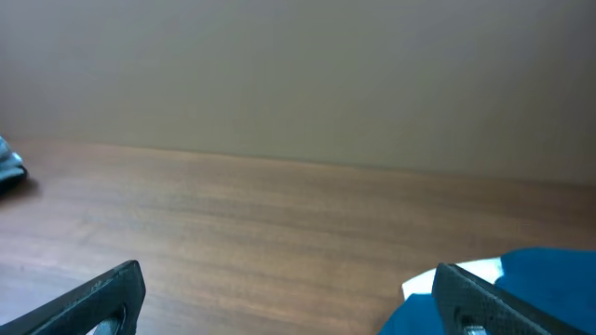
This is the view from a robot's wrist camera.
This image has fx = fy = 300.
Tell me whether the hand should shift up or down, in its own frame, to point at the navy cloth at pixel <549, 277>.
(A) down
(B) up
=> (A) down
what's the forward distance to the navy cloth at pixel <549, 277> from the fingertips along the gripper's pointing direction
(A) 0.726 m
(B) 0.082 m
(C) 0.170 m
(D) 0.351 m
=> (C) 0.170 m
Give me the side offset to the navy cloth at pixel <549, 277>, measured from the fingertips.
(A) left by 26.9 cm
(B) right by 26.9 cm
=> (B) right by 26.9 cm
